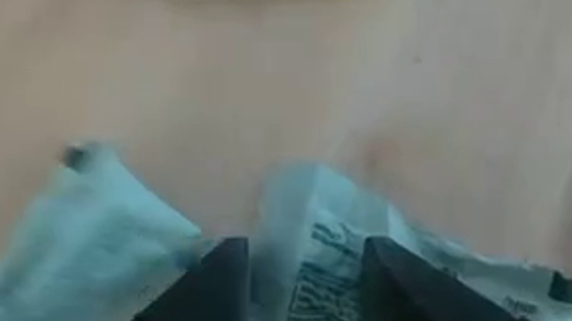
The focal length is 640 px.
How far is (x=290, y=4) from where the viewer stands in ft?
0.402

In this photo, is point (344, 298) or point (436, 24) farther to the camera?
point (436, 24)

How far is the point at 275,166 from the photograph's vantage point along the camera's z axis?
0.116 metres

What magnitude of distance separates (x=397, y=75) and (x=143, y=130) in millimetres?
48

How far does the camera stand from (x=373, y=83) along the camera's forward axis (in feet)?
0.391

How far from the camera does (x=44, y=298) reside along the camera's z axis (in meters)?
0.103

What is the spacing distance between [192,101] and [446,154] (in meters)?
0.047

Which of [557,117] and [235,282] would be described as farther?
[557,117]

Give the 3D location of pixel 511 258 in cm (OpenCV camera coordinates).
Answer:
(3.9, 1.7, 11.2)

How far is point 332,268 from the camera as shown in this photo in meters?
0.100

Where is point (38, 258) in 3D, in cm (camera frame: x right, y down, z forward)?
(-4.1, 1.6, 10.5)

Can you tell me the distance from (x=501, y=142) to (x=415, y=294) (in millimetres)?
44

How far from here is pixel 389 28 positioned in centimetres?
12.1

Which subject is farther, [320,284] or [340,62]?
[340,62]

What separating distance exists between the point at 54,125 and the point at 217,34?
0.115ft

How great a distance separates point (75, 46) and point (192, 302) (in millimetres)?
64

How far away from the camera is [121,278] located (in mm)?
106

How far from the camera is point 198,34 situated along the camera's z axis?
0.122 metres

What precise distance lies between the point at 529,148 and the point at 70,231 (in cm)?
8.1

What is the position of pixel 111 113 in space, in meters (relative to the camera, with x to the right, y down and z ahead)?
(-0.033, -0.009, 0.118)

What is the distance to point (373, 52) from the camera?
0.395 ft
